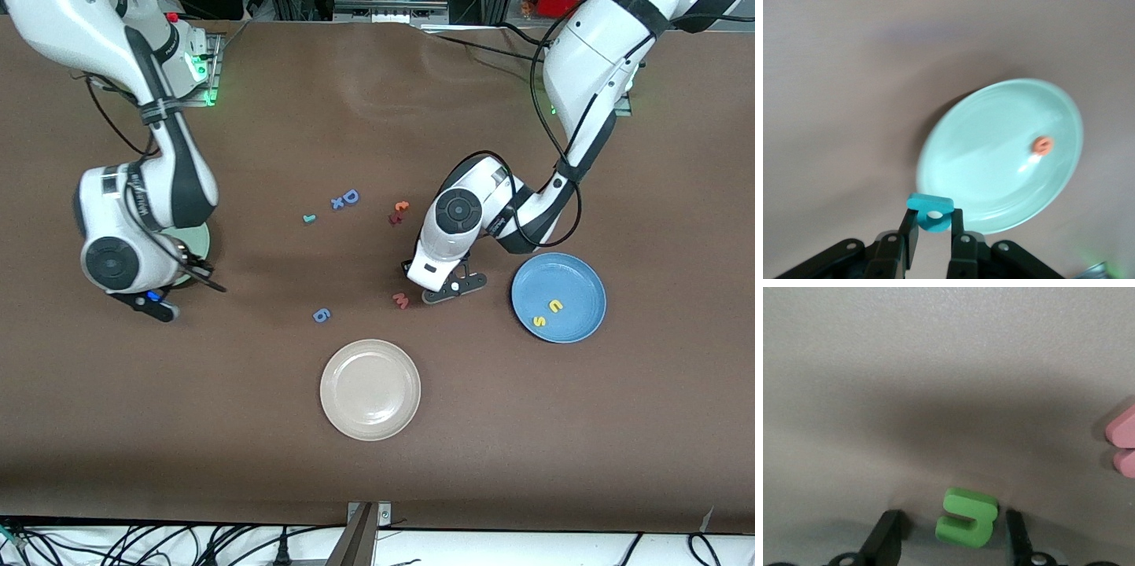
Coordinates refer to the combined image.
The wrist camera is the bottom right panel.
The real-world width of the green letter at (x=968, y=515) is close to 2.2 centimeters.
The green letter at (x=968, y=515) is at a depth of 14.8 centimeters.
